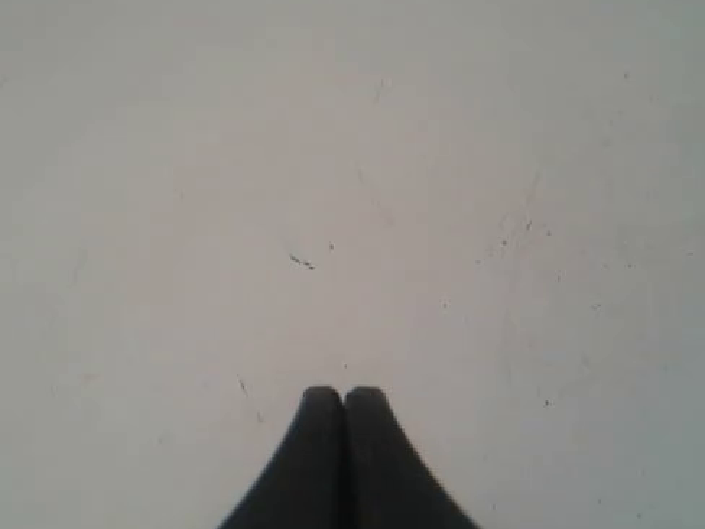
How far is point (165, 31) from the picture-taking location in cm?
46.2

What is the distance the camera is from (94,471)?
0.820 feet

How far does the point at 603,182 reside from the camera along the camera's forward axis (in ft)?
1.151

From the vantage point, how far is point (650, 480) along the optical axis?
24.6 cm

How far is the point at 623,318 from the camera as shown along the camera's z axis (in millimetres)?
291

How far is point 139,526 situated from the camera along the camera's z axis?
237mm

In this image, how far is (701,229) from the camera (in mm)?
328

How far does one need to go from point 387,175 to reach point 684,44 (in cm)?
22.3

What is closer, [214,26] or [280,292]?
[280,292]

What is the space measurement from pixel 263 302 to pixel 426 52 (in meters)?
0.220

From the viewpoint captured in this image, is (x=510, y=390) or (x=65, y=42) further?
(x=65, y=42)

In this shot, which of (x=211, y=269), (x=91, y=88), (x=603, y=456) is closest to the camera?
(x=603, y=456)

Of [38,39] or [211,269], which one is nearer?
[211,269]

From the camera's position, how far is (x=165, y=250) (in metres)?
0.321

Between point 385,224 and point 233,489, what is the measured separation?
0.140 metres

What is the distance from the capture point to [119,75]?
425 millimetres

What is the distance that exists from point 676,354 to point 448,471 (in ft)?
0.339

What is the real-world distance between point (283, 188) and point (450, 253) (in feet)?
0.297

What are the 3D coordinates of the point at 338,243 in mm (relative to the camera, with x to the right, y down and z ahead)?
(-6, -10, 322)

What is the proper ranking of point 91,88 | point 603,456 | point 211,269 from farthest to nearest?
point 91,88 → point 211,269 → point 603,456

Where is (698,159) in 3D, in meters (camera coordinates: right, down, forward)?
(0.173, -0.053, 0.363)

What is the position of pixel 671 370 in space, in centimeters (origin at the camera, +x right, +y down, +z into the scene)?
(12.0, 4.0, 27.4)
